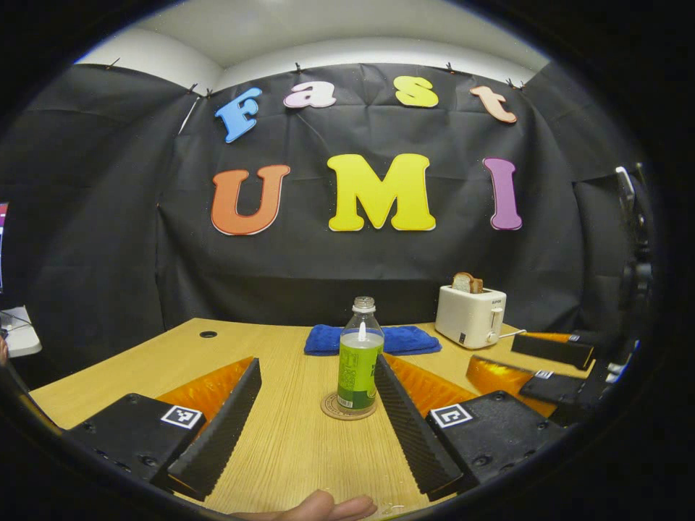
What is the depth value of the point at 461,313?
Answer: Approx. 52.9 centimeters.
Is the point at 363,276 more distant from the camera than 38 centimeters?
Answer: Yes.
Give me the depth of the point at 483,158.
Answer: Approx. 66.9 centimeters.
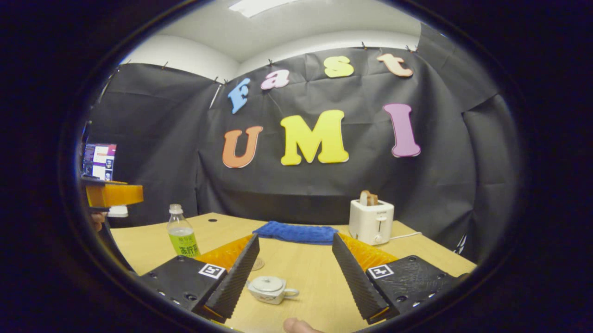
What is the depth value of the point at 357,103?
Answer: Approx. 66.4 centimeters.
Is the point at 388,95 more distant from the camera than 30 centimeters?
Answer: Yes.
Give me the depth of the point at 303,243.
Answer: Approx. 48.4 centimeters.
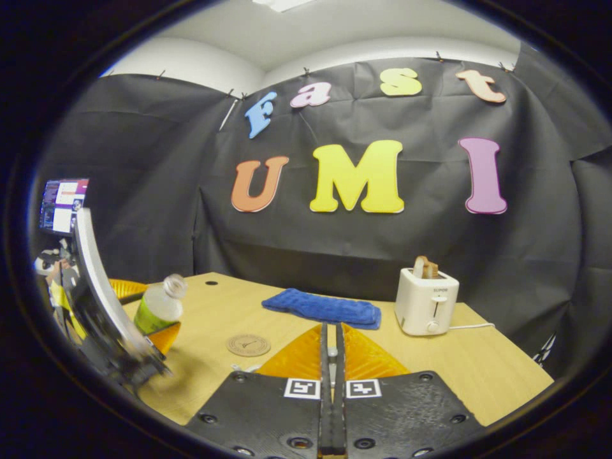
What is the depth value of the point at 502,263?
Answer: Approx. 40.2 centimeters.
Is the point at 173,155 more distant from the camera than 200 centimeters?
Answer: No.
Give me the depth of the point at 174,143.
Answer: Approx. 97.0 centimeters.
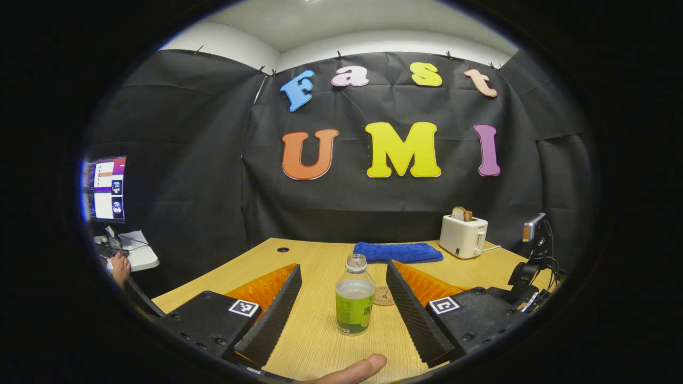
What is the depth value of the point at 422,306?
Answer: Approx. 6.8 centimeters.
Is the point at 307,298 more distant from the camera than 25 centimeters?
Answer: Yes.
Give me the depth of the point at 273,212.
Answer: Approx. 81.8 centimeters.
